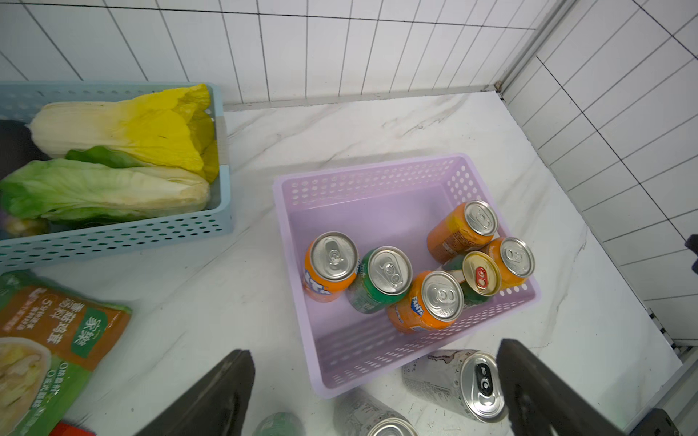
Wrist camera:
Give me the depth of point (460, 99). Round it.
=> Close to 63 centimeters.
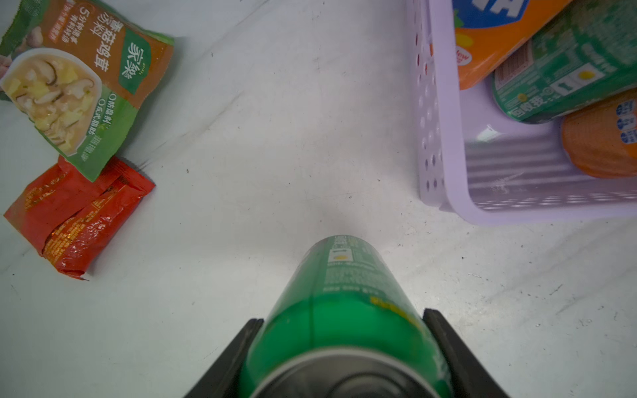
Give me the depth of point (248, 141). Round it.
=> Close to 19 centimeters.
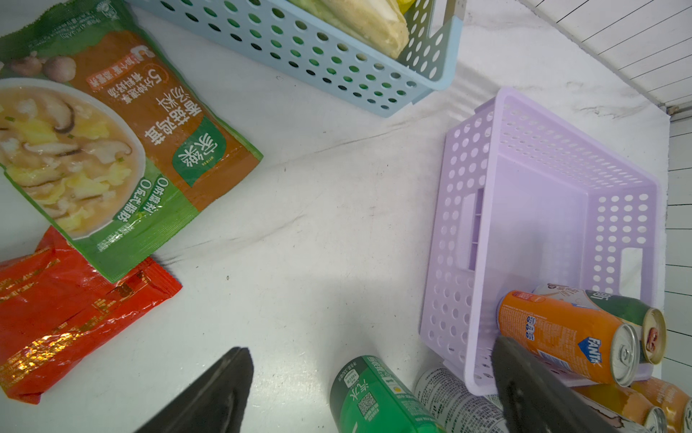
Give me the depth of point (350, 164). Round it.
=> Close to 25 centimeters.
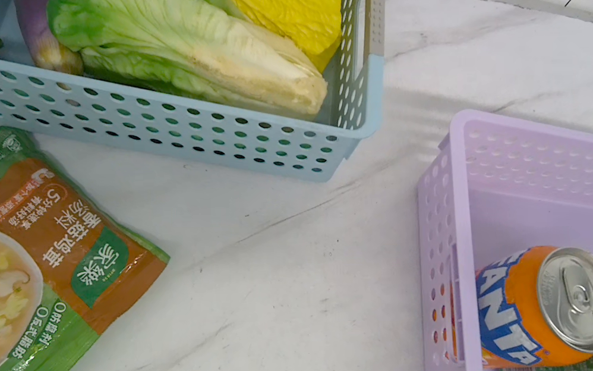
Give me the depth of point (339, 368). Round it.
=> Close to 27 centimeters.
